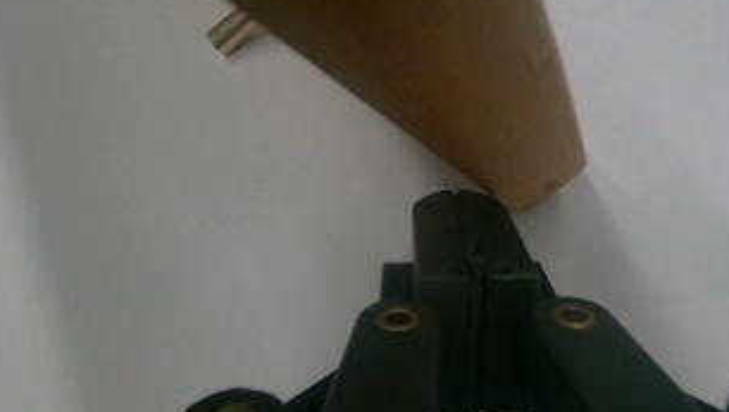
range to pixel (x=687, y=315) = 12 cm
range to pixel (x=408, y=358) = 6 cm
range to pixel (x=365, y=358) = 6 cm
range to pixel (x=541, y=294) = 8 cm
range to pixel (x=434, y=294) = 8 cm
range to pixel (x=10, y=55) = 16 cm
